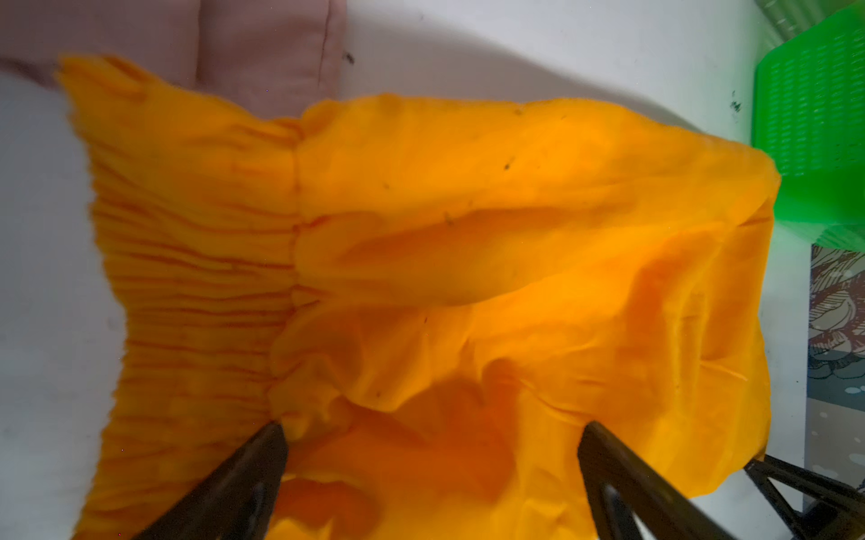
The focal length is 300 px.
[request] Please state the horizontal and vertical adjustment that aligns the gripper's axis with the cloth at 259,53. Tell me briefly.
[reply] Go 6.3 centimeters left and 10.2 centimeters up.
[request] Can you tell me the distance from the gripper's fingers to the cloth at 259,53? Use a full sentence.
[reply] Right now, the cloth at 259,53 is 14.2 centimeters from the gripper tips.
